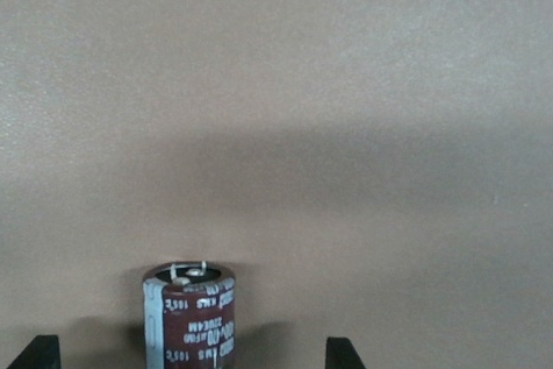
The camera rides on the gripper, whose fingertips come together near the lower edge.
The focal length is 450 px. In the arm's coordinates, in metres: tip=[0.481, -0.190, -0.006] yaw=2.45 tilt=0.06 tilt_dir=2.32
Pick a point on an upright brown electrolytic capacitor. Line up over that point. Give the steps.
Upright brown electrolytic capacitor: pixel (191, 343)
Going straight down, the gripper lands at: (192, 361)
Error right in the picture ≈ 0.001 m
Error up in the picture ≈ 0.019 m
Picture right, in the arm's axes = (cos(yaw), sin(yaw)) = (cos(2.45), sin(2.45)) = (-0.770, 0.638)
Picture up, in the arm's axes = (-sin(yaw), cos(yaw)) = (-0.638, -0.770)
Move = error right × picture right + error up × picture up = 0.001 × (-0.770, 0.638) + 0.019 × (-0.638, -0.770) = (-0.013, -0.014) m
Target = tip + move = (0.481, -0.190) + (-0.013, -0.014) = (0.468, -0.204) m
Distance to move = √((-0.013)² + (-0.014)²) = 0.019 m
Lined up before moving (within 0.02 m)? 0.019 < 0.02, so yes
